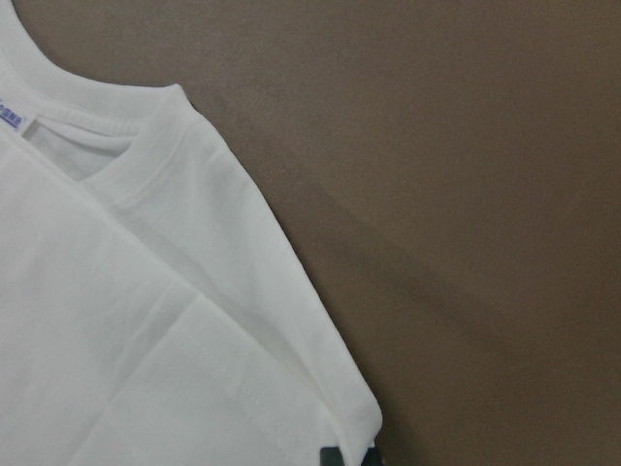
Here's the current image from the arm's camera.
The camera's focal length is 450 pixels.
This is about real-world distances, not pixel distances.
need distance the spot at pixel column 434, row 36 to the spot at pixel column 107, row 369
21.6 cm
Determine the distance from the spot at pixel column 301, row 120 to the spot at pixel column 325, row 28.
5.0 cm
Work out how far the spot at pixel column 301, row 120 is from the camera's viewpoint.
21.4 cm
I'd like to know the distance between the spot at pixel column 497, row 234 and the spot at pixel column 298, row 144.
9.7 cm
Give me the depth of the spot at pixel column 107, row 369.
20.4 cm
Guess how far the spot at pixel column 497, row 234 is from the lens.
18.9 cm
Estimate depth: the spot at pixel column 298, row 144.
21.2 cm
I'd like the distance from the camera to the spot at pixel column 434, row 36.
21.1 cm
